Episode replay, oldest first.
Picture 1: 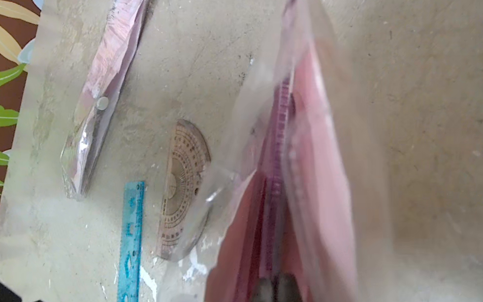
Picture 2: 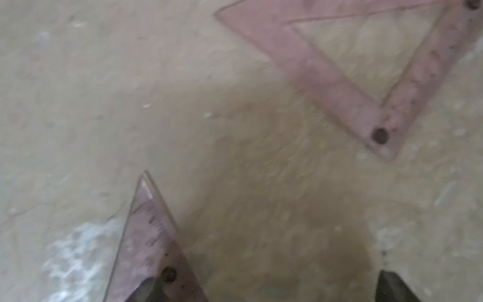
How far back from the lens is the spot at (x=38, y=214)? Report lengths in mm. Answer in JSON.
{"value_mm": 104}
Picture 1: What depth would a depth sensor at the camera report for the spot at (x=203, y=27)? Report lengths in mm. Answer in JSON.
{"value_mm": 258}
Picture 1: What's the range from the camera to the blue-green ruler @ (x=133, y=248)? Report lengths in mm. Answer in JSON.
{"value_mm": 299}
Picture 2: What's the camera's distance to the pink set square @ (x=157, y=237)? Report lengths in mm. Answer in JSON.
{"value_mm": 105}
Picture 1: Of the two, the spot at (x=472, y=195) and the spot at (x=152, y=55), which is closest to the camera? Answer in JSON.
{"value": "spot at (x=472, y=195)"}
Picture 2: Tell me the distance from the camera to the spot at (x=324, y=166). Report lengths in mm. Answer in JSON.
{"value_mm": 102}
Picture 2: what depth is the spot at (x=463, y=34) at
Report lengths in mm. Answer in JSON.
{"value_mm": 97}
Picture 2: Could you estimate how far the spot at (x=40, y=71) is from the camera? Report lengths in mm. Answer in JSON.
{"value_mm": 100}
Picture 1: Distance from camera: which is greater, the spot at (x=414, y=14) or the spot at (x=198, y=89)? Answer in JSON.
{"value": "spot at (x=198, y=89)"}
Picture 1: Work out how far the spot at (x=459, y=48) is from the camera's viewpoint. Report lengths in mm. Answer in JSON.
{"value_mm": 130}
